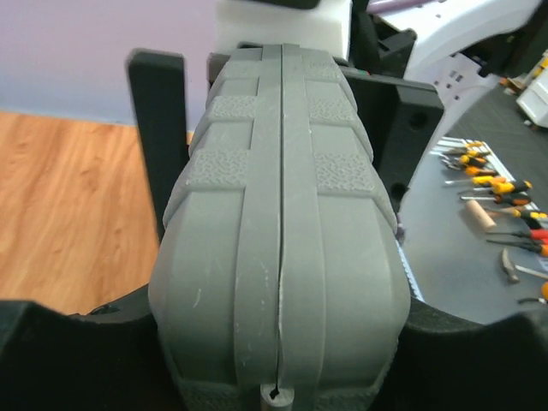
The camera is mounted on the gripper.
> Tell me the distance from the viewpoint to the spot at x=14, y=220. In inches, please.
19.2 in.
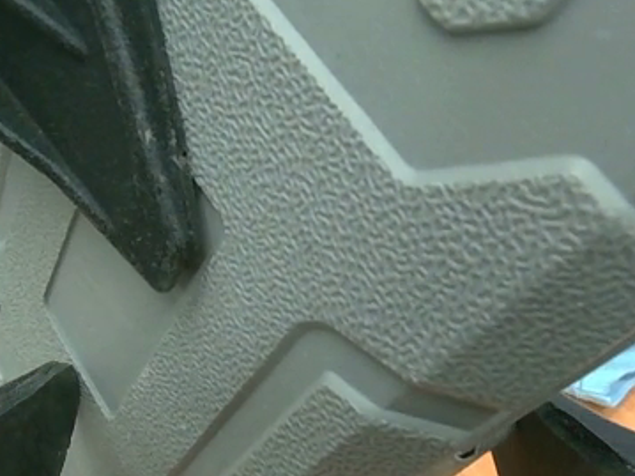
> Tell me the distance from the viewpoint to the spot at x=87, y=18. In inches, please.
3.8 in.
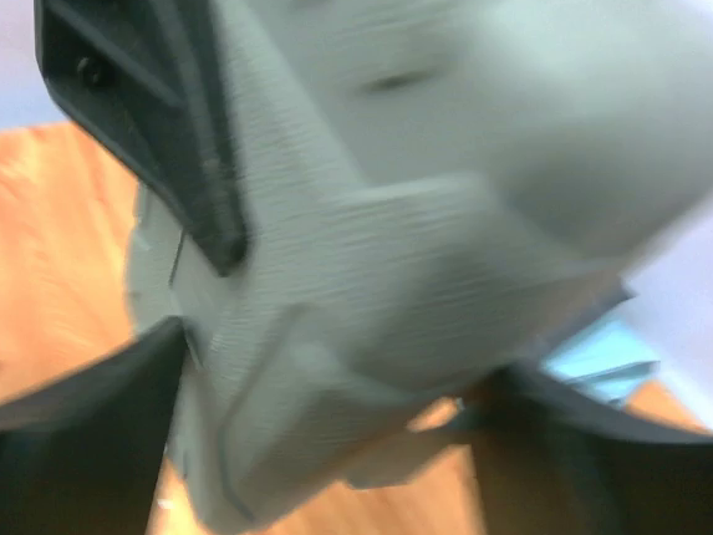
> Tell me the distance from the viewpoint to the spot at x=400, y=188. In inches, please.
2.7 in.
